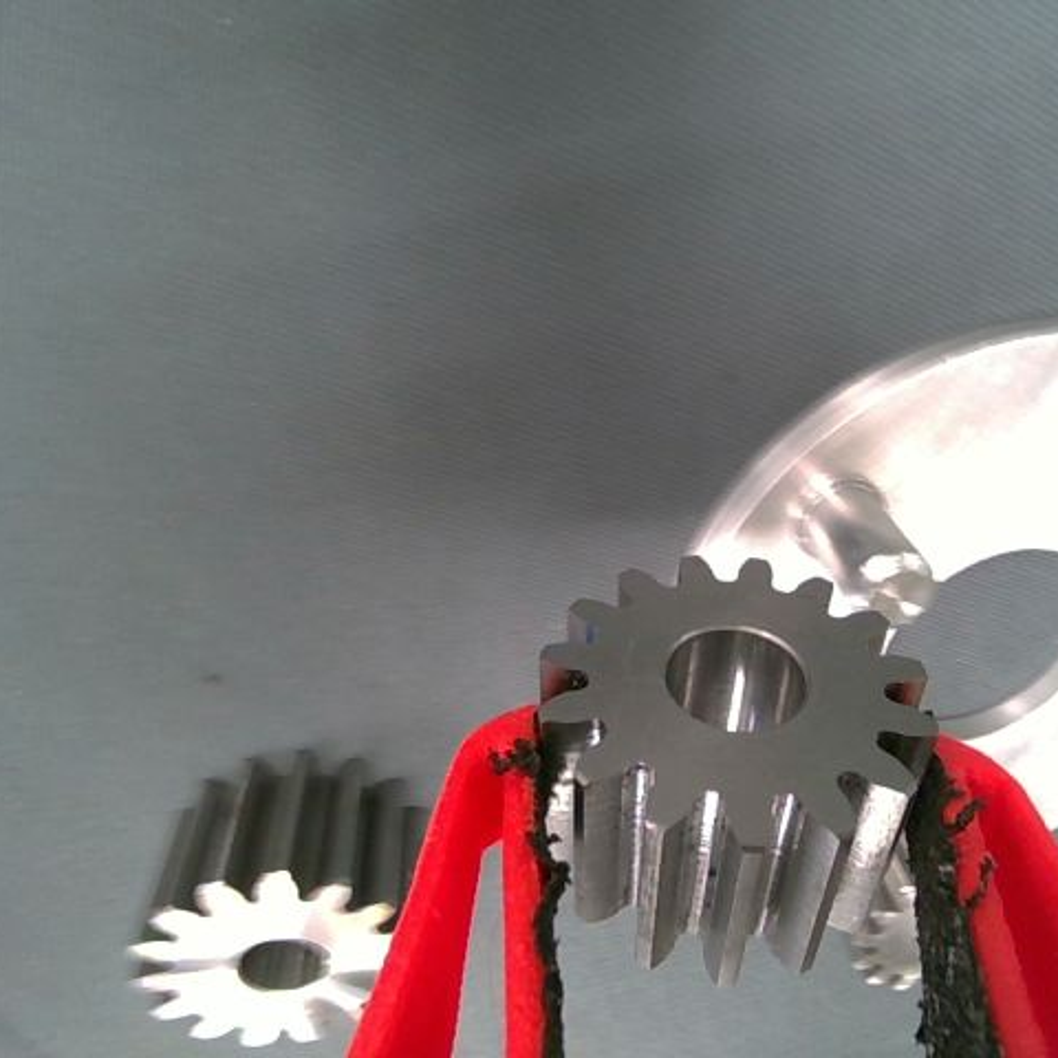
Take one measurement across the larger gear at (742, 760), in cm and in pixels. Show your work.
Actual size: about 3.7 cm
Endpoints: (727, 583), (758, 933)
Size in pixels = sqrt((758 - 727)^2 + (933 - 583)^2) = 351 px
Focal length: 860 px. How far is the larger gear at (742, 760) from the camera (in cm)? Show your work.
Distance = focal length * actual size / size in pixels = 860 * 3.7 / 351 = 9.1 cm
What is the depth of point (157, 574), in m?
0.144
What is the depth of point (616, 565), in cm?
16.0
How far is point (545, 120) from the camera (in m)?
0.121
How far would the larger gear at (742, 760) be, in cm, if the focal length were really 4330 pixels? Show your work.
Distance = focal length * actual size / size in pixels = 4330 * 3.7 / 351 = 45.6 cm
